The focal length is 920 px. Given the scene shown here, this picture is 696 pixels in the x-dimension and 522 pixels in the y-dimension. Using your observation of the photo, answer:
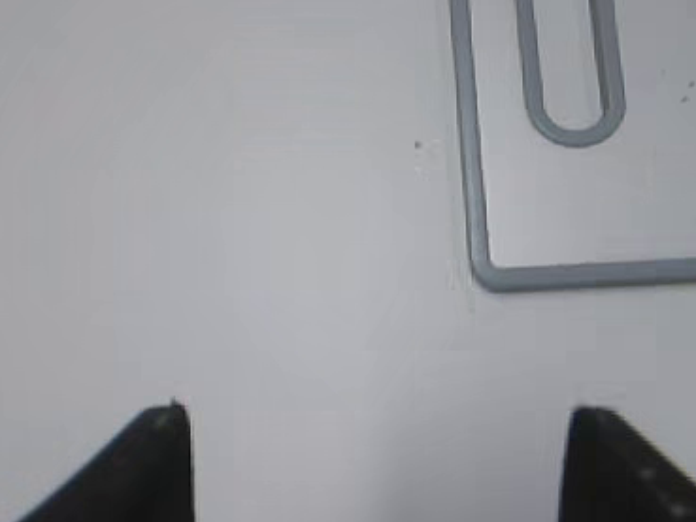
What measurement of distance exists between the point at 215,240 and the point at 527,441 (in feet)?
0.486

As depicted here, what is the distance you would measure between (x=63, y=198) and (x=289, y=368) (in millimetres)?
121

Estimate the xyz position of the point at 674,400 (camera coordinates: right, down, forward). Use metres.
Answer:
(0.125, 0.053, 0.355)

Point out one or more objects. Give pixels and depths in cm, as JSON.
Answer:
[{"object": "slot handle", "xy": [566, 23], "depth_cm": 38.7}, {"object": "cutting board", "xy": [657, 212], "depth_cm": 36.4}]

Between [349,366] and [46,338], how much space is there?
0.124m

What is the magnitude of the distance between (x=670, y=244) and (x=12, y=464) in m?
0.272

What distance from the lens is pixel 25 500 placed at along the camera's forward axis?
0.367 meters

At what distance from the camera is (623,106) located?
1.221 feet

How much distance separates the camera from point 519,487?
35.3 cm

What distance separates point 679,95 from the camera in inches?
14.69

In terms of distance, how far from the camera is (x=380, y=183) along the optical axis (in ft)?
1.254

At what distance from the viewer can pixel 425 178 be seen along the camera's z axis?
0.381 metres

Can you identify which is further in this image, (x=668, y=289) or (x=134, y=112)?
(x=134, y=112)

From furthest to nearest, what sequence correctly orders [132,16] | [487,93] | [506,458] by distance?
1. [132,16]
2. [487,93]
3. [506,458]

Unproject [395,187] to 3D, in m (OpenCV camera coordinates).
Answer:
(0.020, -0.030, 0.381)

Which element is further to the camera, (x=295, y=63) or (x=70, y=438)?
(x=295, y=63)

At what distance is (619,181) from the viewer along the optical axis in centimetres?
36.8

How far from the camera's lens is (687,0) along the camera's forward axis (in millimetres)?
381
